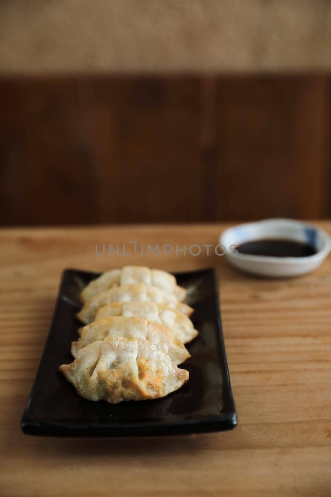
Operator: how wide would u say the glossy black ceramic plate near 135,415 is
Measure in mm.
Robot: 118
